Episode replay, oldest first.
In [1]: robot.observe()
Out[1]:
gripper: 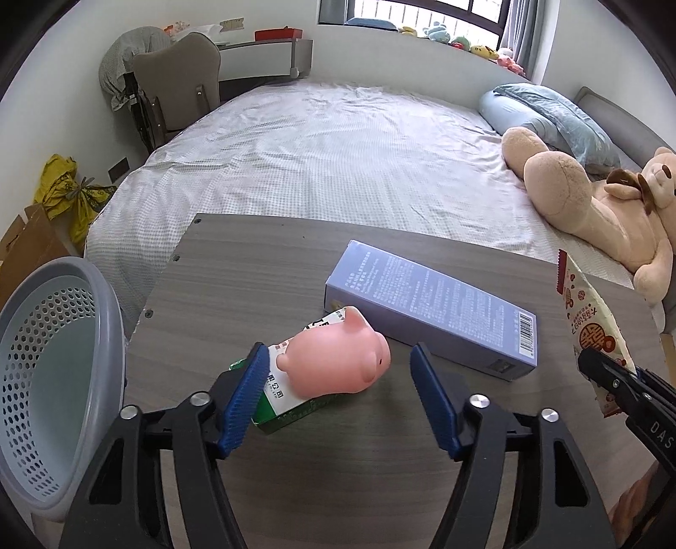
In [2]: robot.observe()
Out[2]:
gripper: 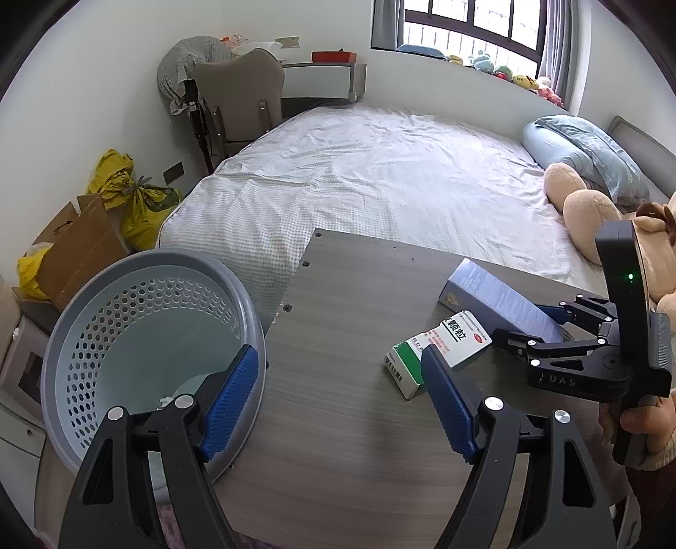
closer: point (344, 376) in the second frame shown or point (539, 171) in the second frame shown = point (344, 376) in the second frame shown
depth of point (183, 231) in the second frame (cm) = 45.0
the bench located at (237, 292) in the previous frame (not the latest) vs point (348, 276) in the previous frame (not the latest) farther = bench located at (237, 292) in the previous frame (not the latest)
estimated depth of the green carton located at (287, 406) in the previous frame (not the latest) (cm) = 11.2
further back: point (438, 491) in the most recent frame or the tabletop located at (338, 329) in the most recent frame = tabletop located at (338, 329) in the most recent frame
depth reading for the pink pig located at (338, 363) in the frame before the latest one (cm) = 10.1
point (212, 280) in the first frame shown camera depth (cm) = 18.5
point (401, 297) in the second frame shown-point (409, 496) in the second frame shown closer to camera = point (409, 496) in the second frame shown
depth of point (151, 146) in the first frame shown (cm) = 100.8
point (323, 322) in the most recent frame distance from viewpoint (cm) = 22.4
